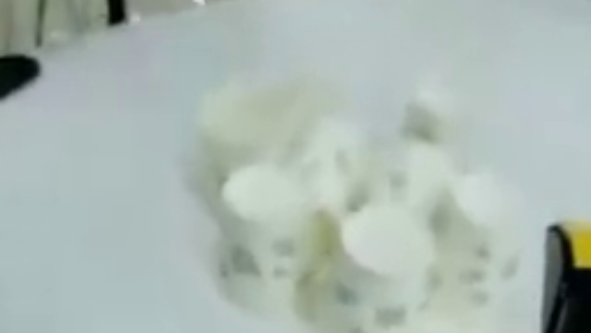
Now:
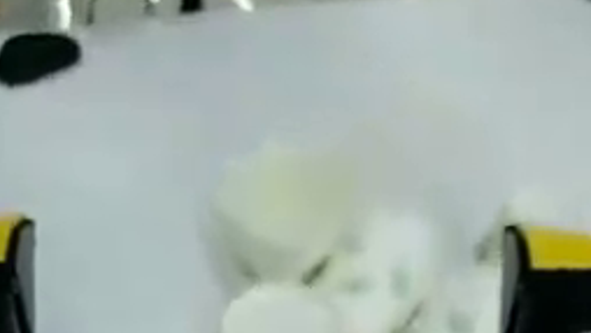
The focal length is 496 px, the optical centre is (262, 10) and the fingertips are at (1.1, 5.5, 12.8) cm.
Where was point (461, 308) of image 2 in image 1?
[396, 169]
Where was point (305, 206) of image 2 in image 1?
[268, 117]
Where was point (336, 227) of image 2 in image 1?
[293, 128]
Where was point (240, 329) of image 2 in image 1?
[241, 193]
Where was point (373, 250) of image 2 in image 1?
[321, 144]
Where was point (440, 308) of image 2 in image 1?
[380, 172]
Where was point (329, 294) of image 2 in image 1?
[296, 179]
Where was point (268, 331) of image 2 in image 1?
[263, 193]
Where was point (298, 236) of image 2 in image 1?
[266, 136]
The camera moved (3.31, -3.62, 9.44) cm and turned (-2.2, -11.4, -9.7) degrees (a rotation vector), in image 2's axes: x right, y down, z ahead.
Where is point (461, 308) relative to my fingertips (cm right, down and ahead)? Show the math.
Same point in image 1: (396, 169)
Lens distortion: too large to triangulate
Depth ≈ 20.3 cm
Right of the camera ≈ 10.1 cm
Down from the camera ≈ 15.1 cm
From the fingertips = (right, down, depth) - fingertips = (10.1, 15.1, 20.3) - (1.1, 5.5, 12.8) = (9.0, 9.6, 7.5) cm
If I closed now, would that point be between the fingertips? no
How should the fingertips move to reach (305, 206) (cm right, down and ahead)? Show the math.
Same point in image 1: (268, 117)
Lens distortion: too large to triangulate
Depth ≈ 24.8 cm
Right of the camera ≈ 2.3 cm
Down from the camera ≈ 10.4 cm
From the fingertips = (right, down, depth) - fingertips = (2.3, 10.4, 24.8) - (1.1, 5.5, 12.8) = (1.2, 4.9, 12.0) cm
If I closed now, would that point be between the fingertips? no
